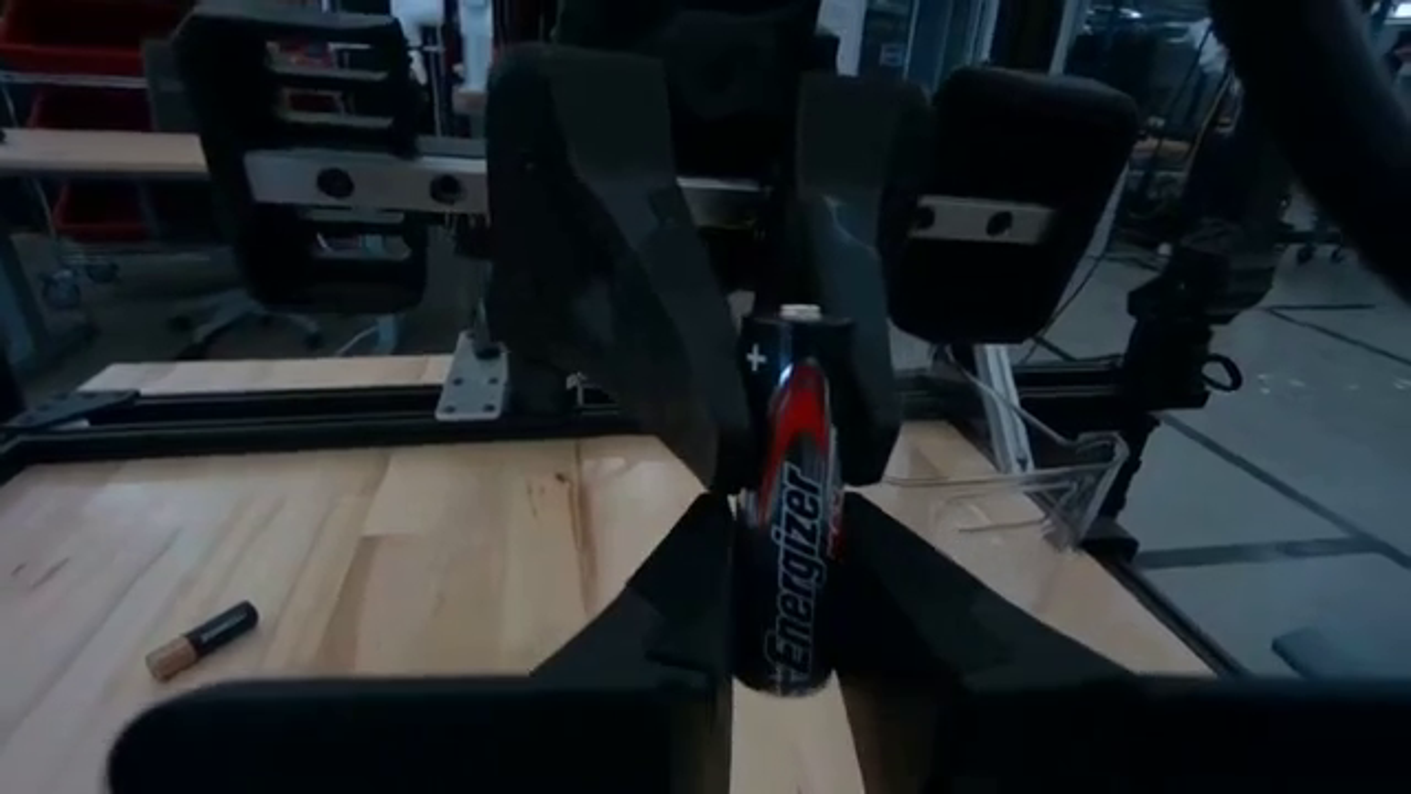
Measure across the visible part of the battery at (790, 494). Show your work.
Real size ≈ 4.9 cm
Opposite edges: (784, 694), (796, 308)
Size in the image = sqrt((796 - 784)^2 + (694 - 308)^2) = 386 px
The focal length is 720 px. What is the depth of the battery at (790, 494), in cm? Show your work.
Depth = focal length * real size / size in the image = 720 * 4.9 / 386 = 9.1 cm
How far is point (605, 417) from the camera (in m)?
0.597
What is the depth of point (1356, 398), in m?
2.954
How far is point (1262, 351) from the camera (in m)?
3.402
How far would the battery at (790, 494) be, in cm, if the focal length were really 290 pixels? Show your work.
Depth = focal length * real size / size in the image = 290 * 4.9 / 386 = 3.7 cm
